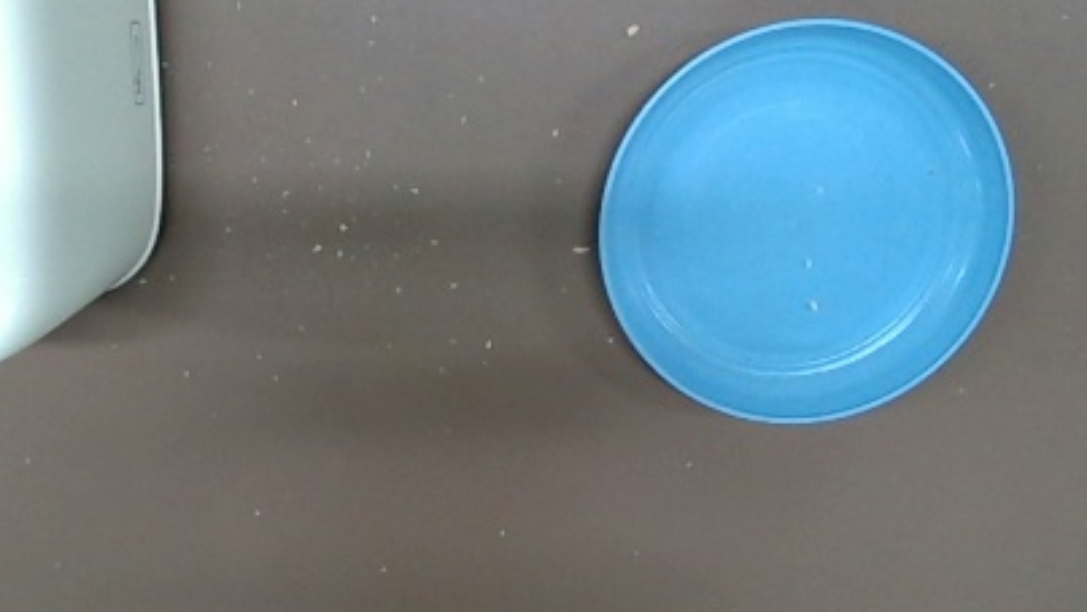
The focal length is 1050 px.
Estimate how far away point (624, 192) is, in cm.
50.5
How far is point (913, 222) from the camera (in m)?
0.514
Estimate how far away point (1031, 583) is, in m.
0.565
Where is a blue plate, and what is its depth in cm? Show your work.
Pixel: (807, 206)
Edge pixels: (602, 221), (1012, 221)
Span in pixels = 1012 - 602 = 410 px
Actual span ≈ 19.6 cm
Depth = focal length * actual span / span in pixels = 1050 * 19.6 / 410 = 50.2 cm
